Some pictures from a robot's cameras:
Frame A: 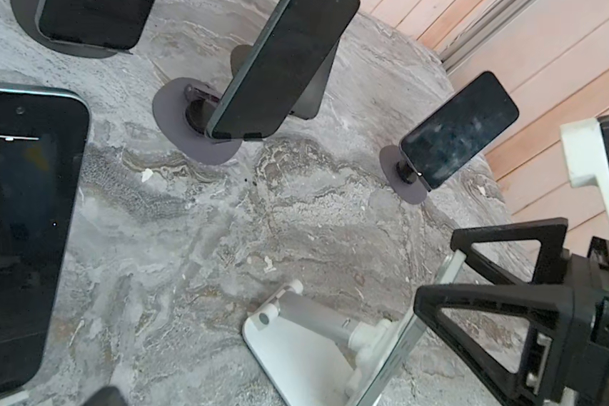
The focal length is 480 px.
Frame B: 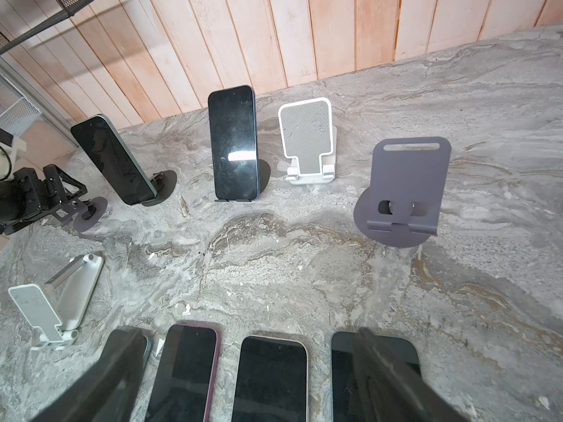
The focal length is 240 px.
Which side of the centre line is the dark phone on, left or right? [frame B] left
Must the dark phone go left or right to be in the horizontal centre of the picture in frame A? left
